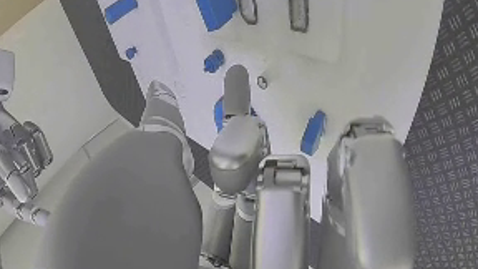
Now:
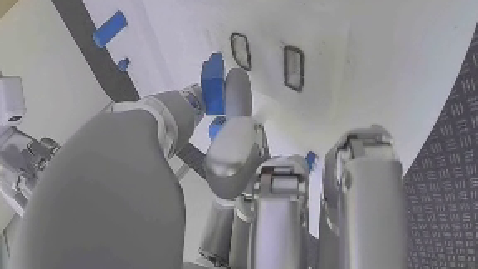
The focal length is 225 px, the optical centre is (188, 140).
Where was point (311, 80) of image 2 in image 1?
[315, 17]
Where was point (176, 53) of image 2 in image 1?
[184, 29]
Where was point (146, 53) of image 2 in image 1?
[154, 37]
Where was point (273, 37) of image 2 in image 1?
out of view
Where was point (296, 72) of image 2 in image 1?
[301, 10]
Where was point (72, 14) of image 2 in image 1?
[80, 15]
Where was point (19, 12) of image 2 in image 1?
[26, 22]
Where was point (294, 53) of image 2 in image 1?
out of view
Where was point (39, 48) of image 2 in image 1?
[44, 61]
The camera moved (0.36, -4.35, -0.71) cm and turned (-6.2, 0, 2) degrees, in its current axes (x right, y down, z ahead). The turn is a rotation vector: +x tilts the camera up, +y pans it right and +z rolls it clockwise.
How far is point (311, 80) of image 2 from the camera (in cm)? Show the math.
In image 1: (315, 17)
Lens distortion: too large to triangulate
Depth by eye ≈ 10.8 cm
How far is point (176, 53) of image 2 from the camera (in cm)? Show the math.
In image 1: (184, 29)
Lens distortion: too large to triangulate
Depth by eye ≈ 20.7 cm
